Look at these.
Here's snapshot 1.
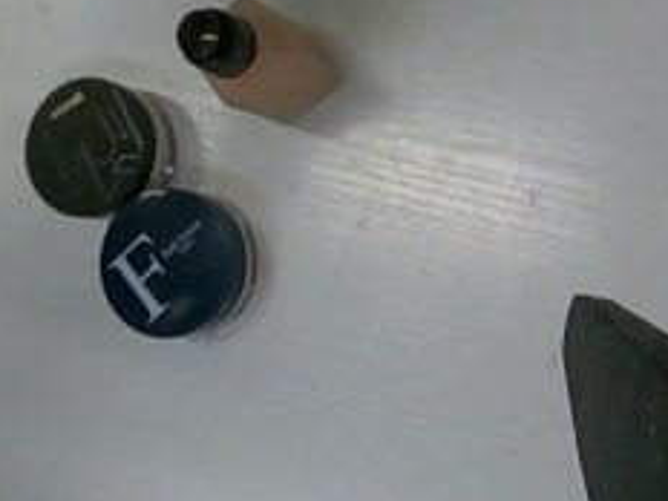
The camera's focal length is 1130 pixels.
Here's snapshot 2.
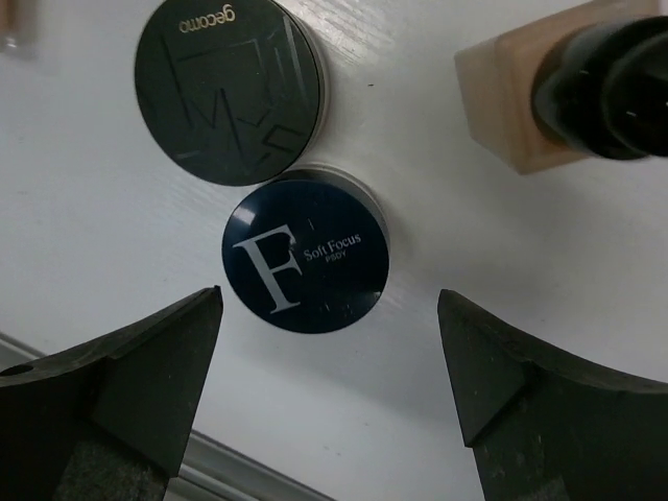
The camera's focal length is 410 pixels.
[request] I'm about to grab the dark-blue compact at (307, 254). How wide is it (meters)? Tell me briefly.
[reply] About 0.061 m.
